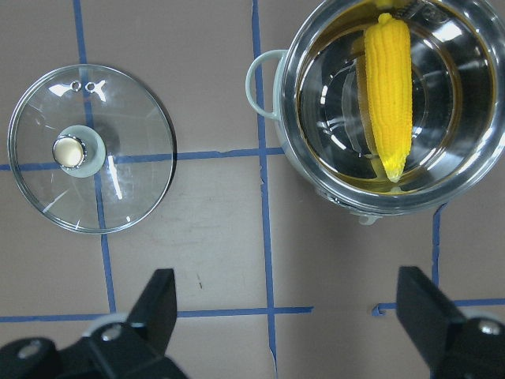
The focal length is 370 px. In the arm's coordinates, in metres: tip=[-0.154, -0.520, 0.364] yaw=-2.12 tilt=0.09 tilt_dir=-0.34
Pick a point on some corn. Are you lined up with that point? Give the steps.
Corn: pixel (387, 87)
Where the gripper would land: (278, 185)
Gap right in the image ≈ 0.119 m
Gap up in the image ≈ 0.117 m
Image right, in the arm's axes = (cos(yaw), sin(yaw)) = (cos(-2.12), sin(-2.12)) = (-0.522, -0.853)
Image up, in the arm's axes = (-sin(yaw), cos(yaw)) = (0.853, -0.522)
Move = gap right * image right + gap up * image up = 0.119 * (-0.522, -0.853) + 0.117 * (0.853, -0.522) = (0.038, -0.163) m
Target = tip + move = (-0.154, -0.520) + (0.038, -0.163) = (-0.116, -0.683) m
Distance to move = sqrt(0.038^2 + (-0.163)^2) = 0.167 m
Lined up (within 0.02 m)? 0.167 >= 0.02, so no
